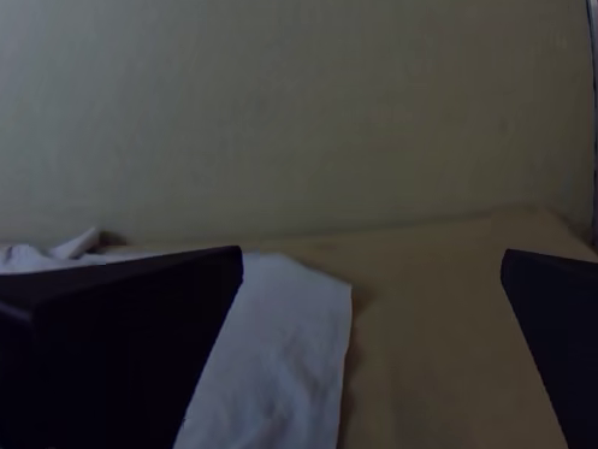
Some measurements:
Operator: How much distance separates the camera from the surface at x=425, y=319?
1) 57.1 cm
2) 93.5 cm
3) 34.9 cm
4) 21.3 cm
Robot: 3) 34.9 cm
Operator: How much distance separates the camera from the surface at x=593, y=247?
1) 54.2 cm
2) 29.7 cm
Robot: 1) 54.2 cm
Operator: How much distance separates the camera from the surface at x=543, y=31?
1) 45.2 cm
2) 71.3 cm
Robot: 1) 45.2 cm
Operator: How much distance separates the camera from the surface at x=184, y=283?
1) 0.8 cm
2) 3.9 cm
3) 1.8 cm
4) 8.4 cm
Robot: 4) 8.4 cm
